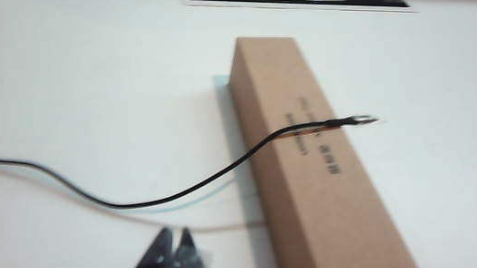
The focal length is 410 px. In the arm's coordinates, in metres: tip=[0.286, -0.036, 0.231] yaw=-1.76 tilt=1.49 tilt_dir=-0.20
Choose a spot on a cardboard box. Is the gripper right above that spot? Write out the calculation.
Cardboard box: at (339, 246)
Spot straight below the gripper: below the picture
Error right in the picture ≈ 0.098 m
Error up in the picture ≈ 0.100 m
Picture right, in the arm's axes = (cos(yaw), sin(yaw)) = (cos(-1.76), sin(-1.76)) = (-0.188, -0.982)
Picture up, in the arm's axes = (-sin(yaw), cos(yaw)) = (0.982, -0.188)
Move = error right × picture right + error up × picture up = 0.098 × (-0.188, -0.982) + 0.100 × (0.982, -0.188) = (0.080, -0.115) m
Target = tip + move = (0.286, -0.036) + (0.080, -0.115) = (0.366, -0.151) m
Length of the move = √(0.080² + (-0.115)²) = 0.140 m
Lined up (within 0.02 m)? 0.140 ≥ 0.02, so no
